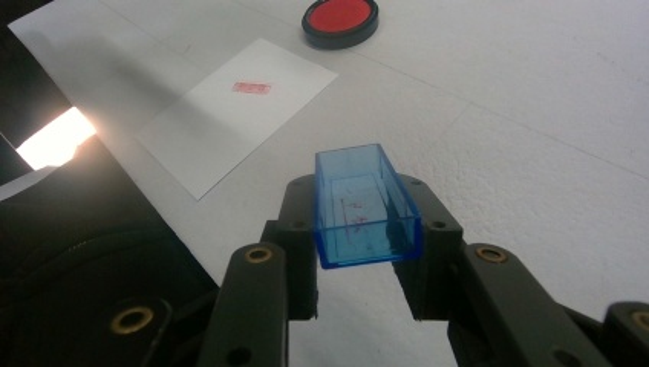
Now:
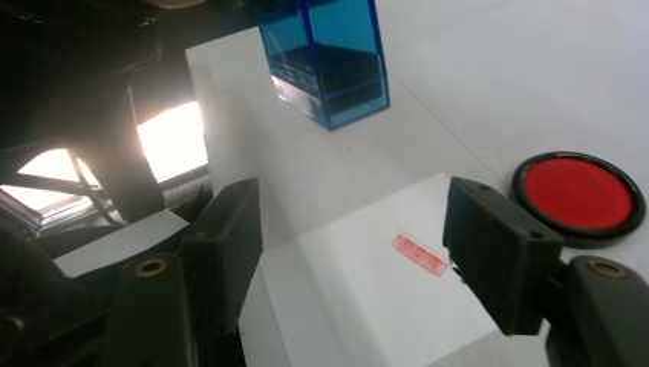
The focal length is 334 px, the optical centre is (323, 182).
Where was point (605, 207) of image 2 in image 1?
[354, 16]
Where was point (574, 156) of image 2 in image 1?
out of view
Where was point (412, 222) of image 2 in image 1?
[243, 72]
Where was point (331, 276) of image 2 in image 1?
[193, 122]
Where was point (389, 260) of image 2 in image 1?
[232, 98]
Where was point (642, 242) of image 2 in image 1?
[380, 31]
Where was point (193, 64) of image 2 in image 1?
[24, 36]
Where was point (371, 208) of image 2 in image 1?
[213, 76]
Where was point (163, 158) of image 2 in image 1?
hidden
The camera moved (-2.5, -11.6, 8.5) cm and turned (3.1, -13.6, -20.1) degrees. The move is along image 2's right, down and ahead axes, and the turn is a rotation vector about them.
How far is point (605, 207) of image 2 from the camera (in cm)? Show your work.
Same point in image 1: (354, 16)
Lens distortion: small
Corrected for the turn = (354, 16) rotated by (-3.1, 13.6, 20.1) degrees = (490, 62)
Parallax in y = 62 − 207 = -145 px
Pixels from centre = 62 − 182 = -120 px
Depth = (focal length × move down − pixels from centre × move ahead) ÷ parallax = (334 × (-11.6) − (-120) × 8.5) ÷ (-145) = (-3874.4 − (-1020)) ÷ (-145) = -2854.4 ÷ (-145) = 19.7 cm
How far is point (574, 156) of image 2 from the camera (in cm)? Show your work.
Same point in image 1: out of view, so can't triangulate
Depth by eye ≈ 21.9 cm
